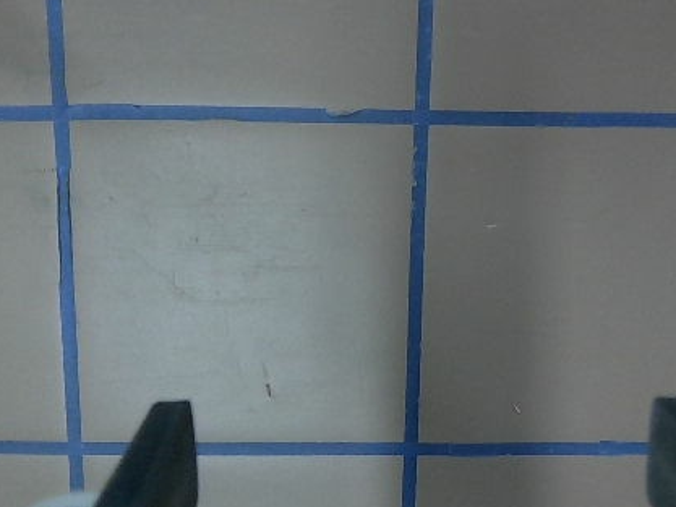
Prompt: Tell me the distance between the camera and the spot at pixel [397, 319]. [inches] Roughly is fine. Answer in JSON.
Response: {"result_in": 21}

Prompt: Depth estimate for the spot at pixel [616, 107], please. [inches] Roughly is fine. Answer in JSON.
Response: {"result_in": 20}

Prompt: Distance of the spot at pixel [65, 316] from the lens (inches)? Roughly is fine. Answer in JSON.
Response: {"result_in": 21}

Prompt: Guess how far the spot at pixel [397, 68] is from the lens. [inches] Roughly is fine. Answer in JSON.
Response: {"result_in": 19}

